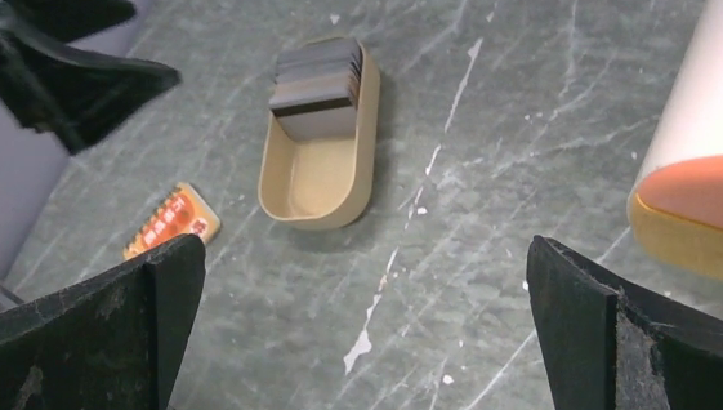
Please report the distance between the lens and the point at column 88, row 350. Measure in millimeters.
95
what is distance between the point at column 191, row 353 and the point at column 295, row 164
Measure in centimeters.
21.1
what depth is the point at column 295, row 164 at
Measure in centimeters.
57.2
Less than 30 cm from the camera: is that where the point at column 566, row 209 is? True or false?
False.
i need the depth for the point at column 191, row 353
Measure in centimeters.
55.7
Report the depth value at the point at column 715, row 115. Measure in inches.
8.0
